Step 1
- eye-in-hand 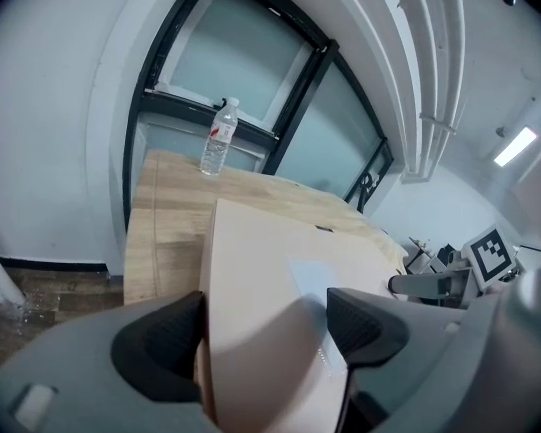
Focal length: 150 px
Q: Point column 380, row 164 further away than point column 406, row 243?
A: Nope.
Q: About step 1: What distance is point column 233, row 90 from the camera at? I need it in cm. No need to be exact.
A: Estimated at 73 cm.
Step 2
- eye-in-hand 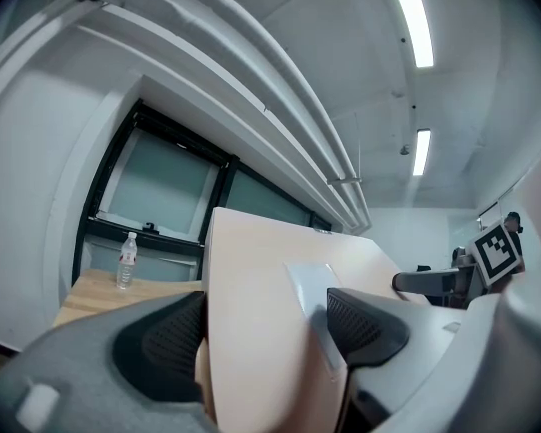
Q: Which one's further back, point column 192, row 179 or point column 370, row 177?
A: Point column 370, row 177 is the more distant one.
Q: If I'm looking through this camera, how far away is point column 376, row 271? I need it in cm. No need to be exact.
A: 14 cm, roughly.
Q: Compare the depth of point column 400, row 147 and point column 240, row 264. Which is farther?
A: That would be point column 400, row 147.
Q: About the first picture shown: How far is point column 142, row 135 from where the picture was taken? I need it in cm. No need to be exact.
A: That's 61 cm.
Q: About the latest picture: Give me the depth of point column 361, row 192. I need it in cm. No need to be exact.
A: Approximately 204 cm.
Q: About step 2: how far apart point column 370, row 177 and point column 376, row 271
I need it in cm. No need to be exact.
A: Around 452 cm, point to point.
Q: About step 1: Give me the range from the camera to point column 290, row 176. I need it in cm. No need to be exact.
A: The depth is 139 cm.
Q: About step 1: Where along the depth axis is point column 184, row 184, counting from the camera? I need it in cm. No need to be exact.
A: Around 33 cm.
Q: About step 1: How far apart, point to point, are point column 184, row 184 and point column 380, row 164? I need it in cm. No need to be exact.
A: It comes to 314 cm.
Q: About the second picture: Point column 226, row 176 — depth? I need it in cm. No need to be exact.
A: The depth is 129 cm.
